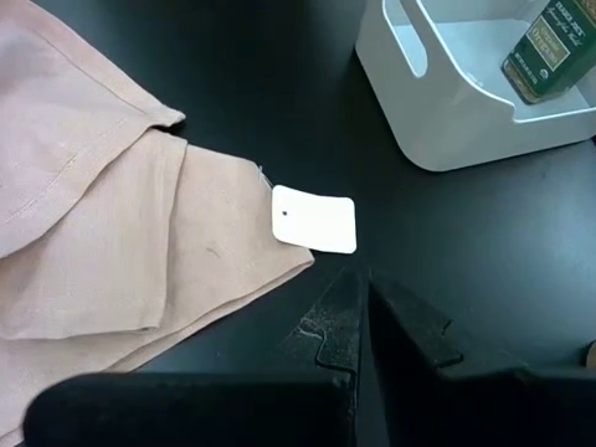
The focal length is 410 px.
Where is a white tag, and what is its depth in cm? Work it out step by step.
Pixel: (312, 217)
Edge pixels: (272, 213), (355, 228)
Span in the image = sqrt((355 - 272)**2 + (228 - 213)**2) = 84 px
True span ~ 4.8 cm
Depth = focal length * true span / span in the image = 410 * 4.8 / 84 = 23.4 cm
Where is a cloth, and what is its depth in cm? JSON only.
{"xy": [80, 191], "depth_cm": 19.1}
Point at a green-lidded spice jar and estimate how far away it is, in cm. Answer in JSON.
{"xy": [579, 29], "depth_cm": 25.0}
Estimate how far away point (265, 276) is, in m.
0.205
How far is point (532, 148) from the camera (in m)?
0.277
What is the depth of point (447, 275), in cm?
23.7
